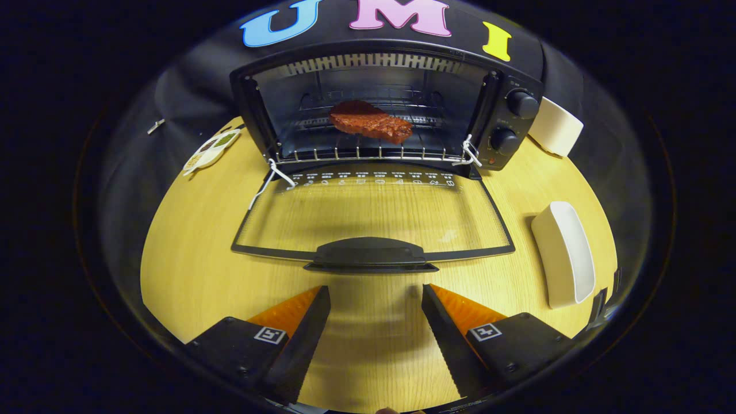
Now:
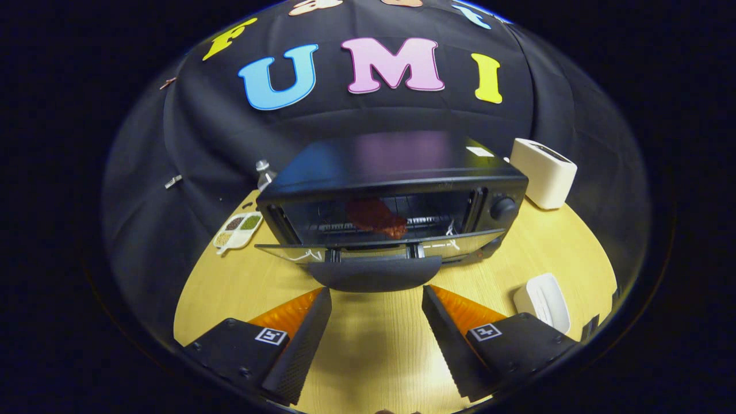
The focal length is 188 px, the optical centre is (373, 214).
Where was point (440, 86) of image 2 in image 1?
[448, 30]
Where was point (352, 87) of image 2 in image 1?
[354, 21]
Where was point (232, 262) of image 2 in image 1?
[198, 182]
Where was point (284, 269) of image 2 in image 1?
[251, 174]
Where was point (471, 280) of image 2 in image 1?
[479, 194]
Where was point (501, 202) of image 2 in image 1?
[519, 93]
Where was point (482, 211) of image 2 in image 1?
[497, 99]
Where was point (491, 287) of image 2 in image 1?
[504, 205]
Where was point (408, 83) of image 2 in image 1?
[415, 22]
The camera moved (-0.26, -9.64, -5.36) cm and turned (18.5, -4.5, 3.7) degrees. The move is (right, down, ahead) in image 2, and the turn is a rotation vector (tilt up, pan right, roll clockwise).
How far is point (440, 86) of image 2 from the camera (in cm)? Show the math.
Match in image 1: (448, 30)
Lens distortion: too large to triangulate
Estimated depth ≈ 52.2 cm
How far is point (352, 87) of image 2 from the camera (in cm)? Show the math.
Match in image 1: (354, 21)
Lens distortion: too large to triangulate
Estimated depth ≈ 52.1 cm
